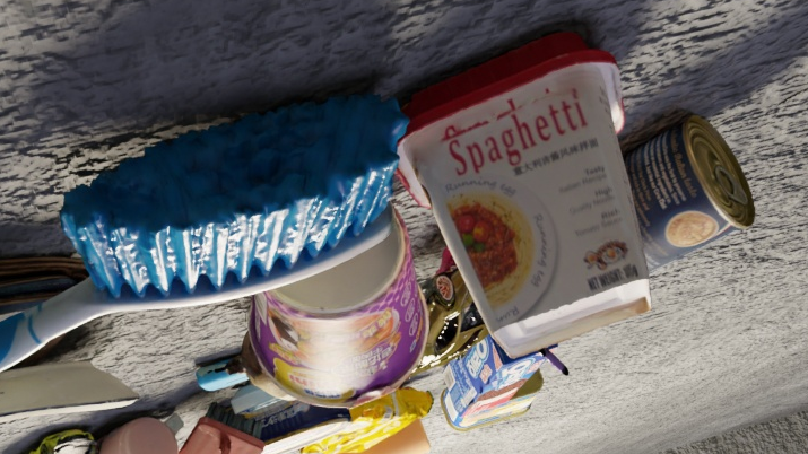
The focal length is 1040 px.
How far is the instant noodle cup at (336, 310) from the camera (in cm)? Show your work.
Edge pixels: (394, 208), (394, 389)
Real size ≈ 10.3 cm
Size in pixels = 389 − 208 = 181 px
Depth = focal length × real size / size in pixels = 1040 × 10.3 / 181 = 59.2 cm
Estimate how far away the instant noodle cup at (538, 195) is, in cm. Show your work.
Edge pixels: (487, 61), (586, 333)
Real size ≈ 14.4 cm
Size in pixels = √((586 − 487)² + (333 − 61)²) = 289 px
Depth = focal length × real size / size in pixels = 1040 × 14.4 / 289 = 51.8 cm
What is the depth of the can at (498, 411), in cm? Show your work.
Edge pixels: (440, 404), (544, 384)
Real size ≈ 11.6 cm
Size in pixels = √((544 − 440)² + (404 − 384)²) = 106 px
Depth = focal length × real size / size in pixels = 1040 × 11.6 / 106 = 113.8 cm
